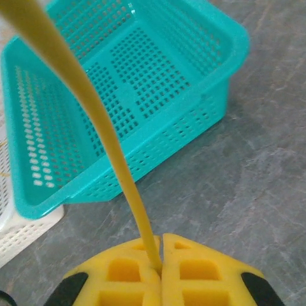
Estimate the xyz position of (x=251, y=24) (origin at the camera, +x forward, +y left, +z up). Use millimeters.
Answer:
(327, -134, 175)

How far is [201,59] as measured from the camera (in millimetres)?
287

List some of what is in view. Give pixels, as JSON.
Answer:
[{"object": "yellow strand", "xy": [111, 153]}]

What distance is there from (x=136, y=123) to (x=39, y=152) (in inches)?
5.15

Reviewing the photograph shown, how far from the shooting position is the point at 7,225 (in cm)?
25.9

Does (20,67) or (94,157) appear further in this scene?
(20,67)

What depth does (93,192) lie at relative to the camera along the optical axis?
270mm

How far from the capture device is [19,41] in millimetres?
420

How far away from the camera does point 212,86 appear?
0.19 meters

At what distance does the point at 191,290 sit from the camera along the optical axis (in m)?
0.06

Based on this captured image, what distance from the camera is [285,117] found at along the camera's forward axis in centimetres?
25.8

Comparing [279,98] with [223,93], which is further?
[279,98]

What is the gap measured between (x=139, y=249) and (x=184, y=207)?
0.679ft

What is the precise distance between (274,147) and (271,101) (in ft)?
0.19

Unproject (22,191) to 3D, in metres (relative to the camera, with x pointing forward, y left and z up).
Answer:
(0.249, 0.127, -0.037)

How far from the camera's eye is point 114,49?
45.0 centimetres

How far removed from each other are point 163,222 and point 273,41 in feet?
0.85

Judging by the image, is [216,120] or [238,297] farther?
[216,120]
